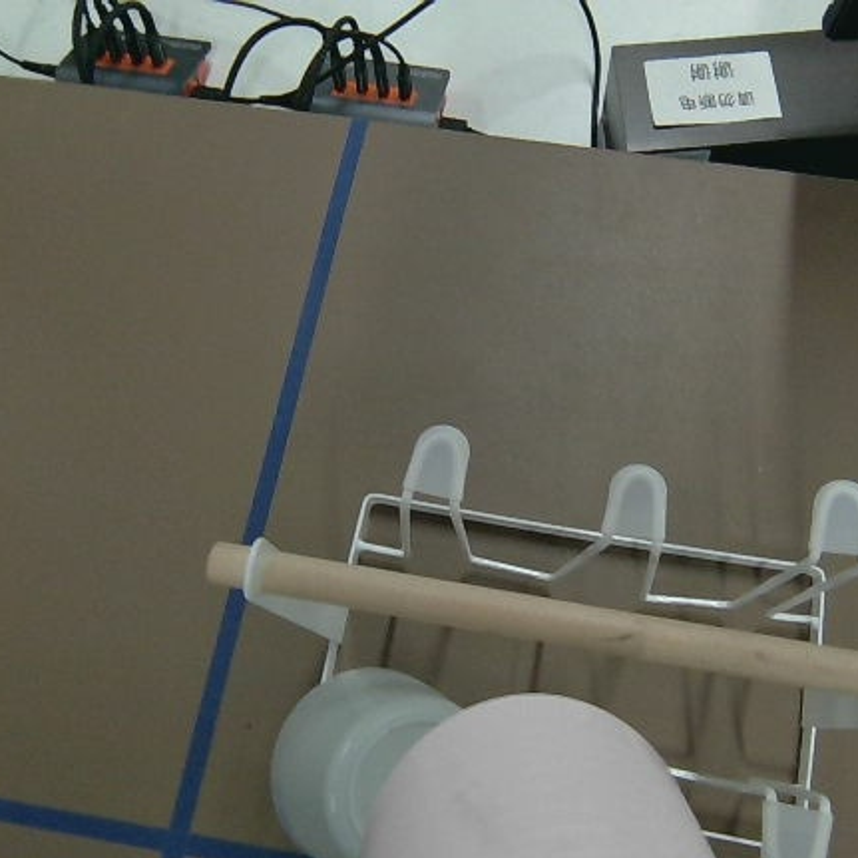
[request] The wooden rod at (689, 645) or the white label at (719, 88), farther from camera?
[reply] white label
